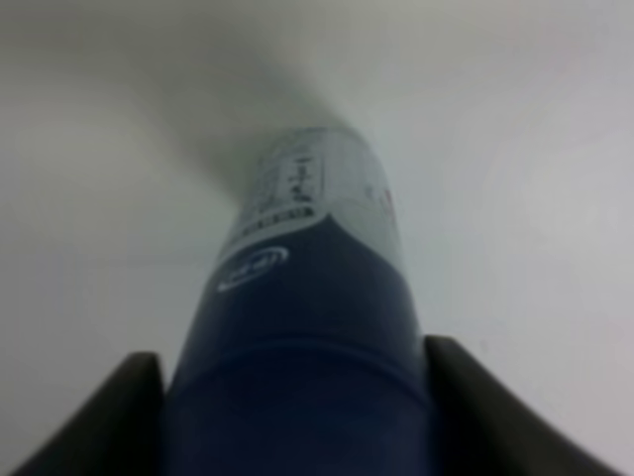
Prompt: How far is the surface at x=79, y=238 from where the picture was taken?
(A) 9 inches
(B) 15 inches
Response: (A) 9 inches

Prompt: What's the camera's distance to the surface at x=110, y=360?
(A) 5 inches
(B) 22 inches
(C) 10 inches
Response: (C) 10 inches

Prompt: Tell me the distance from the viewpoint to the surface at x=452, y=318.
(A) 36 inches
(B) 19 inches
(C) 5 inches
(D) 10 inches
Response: (D) 10 inches

